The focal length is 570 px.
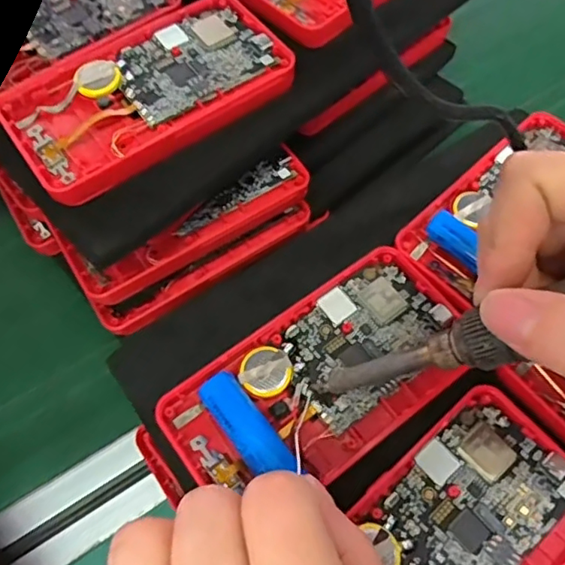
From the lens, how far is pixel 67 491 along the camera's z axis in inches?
11.07

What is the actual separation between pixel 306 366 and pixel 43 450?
0.523ft

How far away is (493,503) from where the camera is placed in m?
0.20

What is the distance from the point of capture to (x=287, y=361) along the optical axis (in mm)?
225

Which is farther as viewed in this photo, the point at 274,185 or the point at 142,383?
the point at 274,185

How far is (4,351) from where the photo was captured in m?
0.33

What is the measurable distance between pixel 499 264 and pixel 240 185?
15.1 centimetres

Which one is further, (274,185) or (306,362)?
(274,185)

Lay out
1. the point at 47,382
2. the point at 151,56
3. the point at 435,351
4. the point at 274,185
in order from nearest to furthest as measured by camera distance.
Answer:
the point at 435,351, the point at 151,56, the point at 274,185, the point at 47,382

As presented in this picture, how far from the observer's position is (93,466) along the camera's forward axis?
0.938 ft

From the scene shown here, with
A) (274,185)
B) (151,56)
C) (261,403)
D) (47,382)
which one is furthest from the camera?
(47,382)

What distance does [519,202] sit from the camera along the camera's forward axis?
0.534ft

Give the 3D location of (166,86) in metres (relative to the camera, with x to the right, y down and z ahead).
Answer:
(-0.050, -0.085, 0.248)

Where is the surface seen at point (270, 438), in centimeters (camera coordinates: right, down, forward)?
(-0.5, 5.7, 20.8)

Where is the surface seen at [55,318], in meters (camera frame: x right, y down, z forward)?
(-0.131, 0.021, 0.330)

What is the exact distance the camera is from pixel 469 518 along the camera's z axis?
7.93 inches

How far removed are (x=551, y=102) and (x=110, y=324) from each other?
336 mm

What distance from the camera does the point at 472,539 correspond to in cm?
19.8

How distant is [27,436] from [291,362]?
163 mm

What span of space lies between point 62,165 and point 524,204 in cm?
17.6

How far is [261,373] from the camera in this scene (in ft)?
0.73
